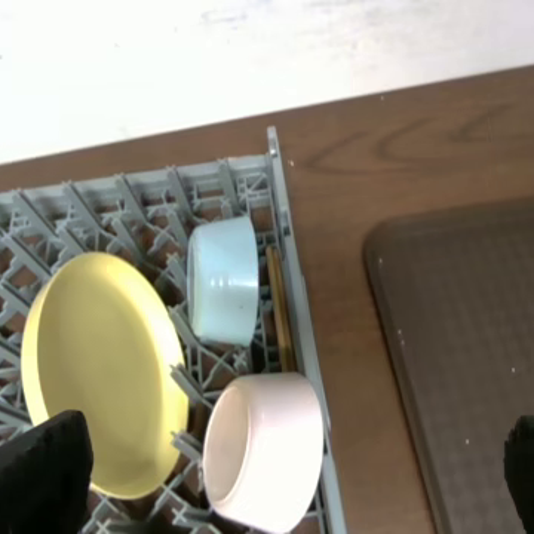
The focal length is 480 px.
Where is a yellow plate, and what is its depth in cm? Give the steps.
Position in the image: (100, 338)
Edges: (88, 255), (117, 498)
Size in the image = sqrt((117 - 88)^2 + (498 - 255)^2) = 245 px
Actual size ≈ 17.9 cm
Distance from the camera = focal length * actual size / size in the image = 480 * 17.9 / 245 = 35.1 cm
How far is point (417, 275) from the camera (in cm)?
51.9
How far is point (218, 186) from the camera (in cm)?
57.5
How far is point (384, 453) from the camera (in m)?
0.43
